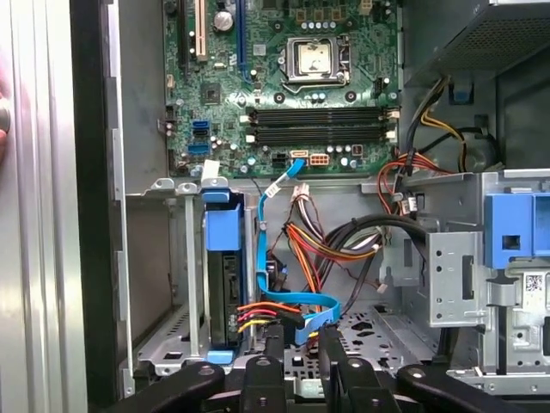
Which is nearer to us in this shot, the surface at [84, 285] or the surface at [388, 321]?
The surface at [84, 285].
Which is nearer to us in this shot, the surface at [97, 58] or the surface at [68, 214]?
The surface at [97, 58].
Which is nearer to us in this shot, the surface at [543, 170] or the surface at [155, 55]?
The surface at [543, 170].
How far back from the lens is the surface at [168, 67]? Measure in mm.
363 mm.
